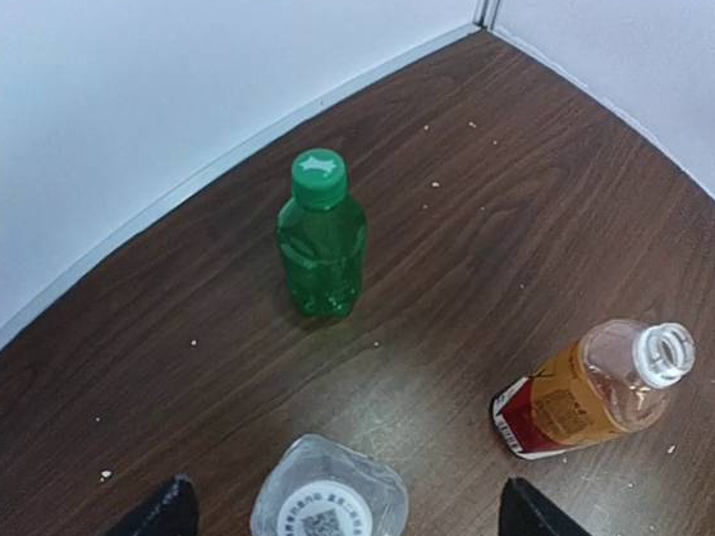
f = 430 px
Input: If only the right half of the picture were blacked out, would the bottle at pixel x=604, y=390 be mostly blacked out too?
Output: Yes
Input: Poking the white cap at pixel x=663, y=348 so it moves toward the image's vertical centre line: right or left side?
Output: Right
